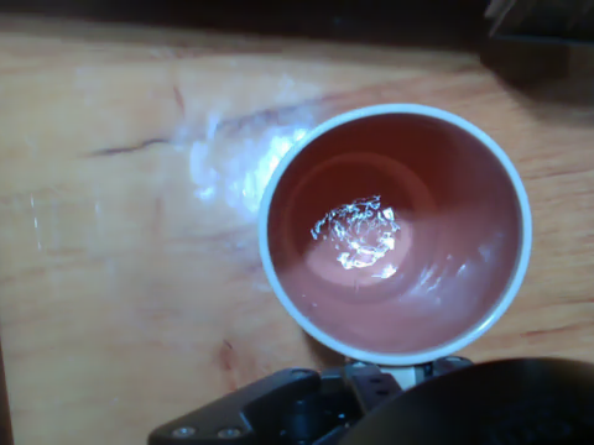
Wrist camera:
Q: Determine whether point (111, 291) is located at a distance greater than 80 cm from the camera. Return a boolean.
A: False
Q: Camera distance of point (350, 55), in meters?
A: 0.362 m.
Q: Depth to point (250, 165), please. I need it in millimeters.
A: 356 mm.
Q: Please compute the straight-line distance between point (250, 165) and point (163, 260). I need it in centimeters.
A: 8.1 cm.
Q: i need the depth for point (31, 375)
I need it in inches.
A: 13.6 in.
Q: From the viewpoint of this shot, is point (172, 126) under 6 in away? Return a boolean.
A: False
